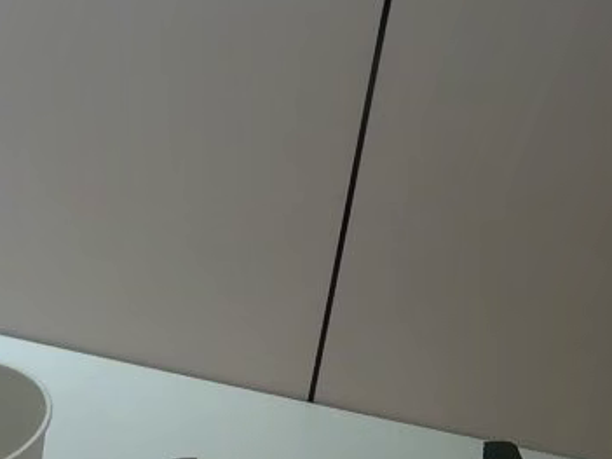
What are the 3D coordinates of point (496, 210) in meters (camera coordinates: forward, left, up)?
(0.443, -0.123, 0.012)

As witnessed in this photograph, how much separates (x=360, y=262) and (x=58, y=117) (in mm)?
227

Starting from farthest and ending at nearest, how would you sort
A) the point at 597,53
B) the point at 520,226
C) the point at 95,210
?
the point at 95,210
the point at 520,226
the point at 597,53

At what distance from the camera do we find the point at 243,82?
443 mm

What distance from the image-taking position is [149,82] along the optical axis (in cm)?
45.4

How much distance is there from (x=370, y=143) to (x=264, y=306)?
0.14 m

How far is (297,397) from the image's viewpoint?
1.717 ft

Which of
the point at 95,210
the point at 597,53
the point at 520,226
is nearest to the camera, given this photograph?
the point at 597,53

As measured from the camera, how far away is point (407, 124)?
17.08 inches

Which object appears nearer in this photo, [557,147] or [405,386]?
[557,147]

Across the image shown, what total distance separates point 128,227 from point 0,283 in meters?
0.12

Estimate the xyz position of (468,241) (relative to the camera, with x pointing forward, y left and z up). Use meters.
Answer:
(0.454, -0.108, -0.009)

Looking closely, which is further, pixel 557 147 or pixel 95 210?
pixel 95 210

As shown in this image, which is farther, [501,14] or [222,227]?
[222,227]

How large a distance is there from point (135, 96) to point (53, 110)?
0.06m

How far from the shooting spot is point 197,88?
44.9 cm

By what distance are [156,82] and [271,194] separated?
4.07 inches

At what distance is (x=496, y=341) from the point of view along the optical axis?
0.48m

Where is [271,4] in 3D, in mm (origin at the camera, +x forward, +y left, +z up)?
(422, 21, 135)

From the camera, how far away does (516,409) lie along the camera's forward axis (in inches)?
19.47

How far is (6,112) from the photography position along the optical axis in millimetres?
480

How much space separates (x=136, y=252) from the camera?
502mm

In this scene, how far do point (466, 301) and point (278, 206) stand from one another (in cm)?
14.5
